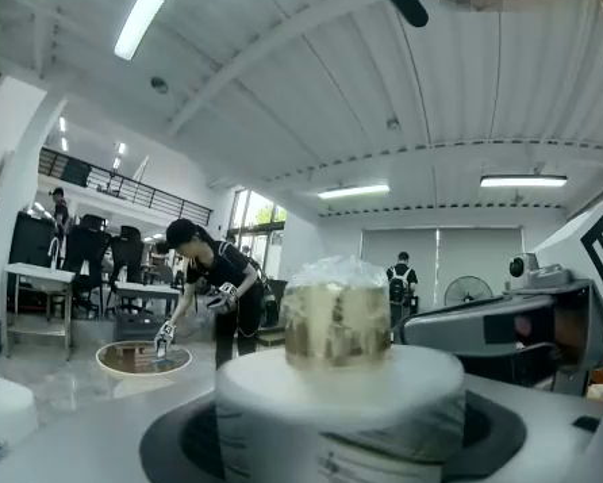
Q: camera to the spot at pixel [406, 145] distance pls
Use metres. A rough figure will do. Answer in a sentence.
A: The depth is 2.5 m.
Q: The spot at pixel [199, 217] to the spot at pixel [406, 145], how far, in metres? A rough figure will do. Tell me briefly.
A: About 8.7 m, straight-line.
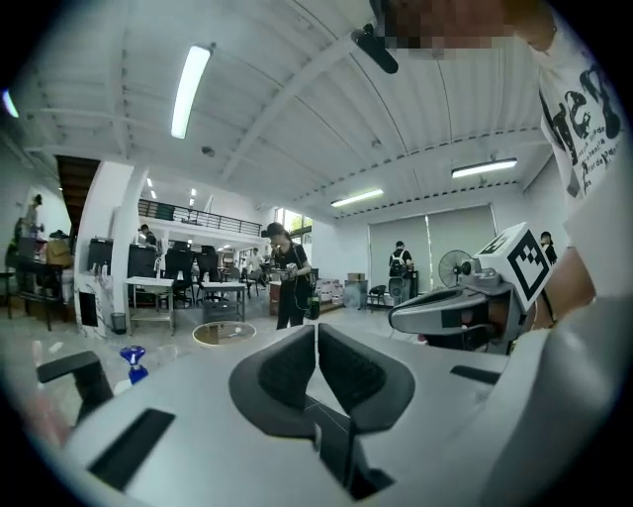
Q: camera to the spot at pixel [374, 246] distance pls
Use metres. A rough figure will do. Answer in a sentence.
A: The depth is 5.1 m.
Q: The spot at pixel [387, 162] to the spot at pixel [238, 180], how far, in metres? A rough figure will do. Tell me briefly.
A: About 3.1 m, straight-line.
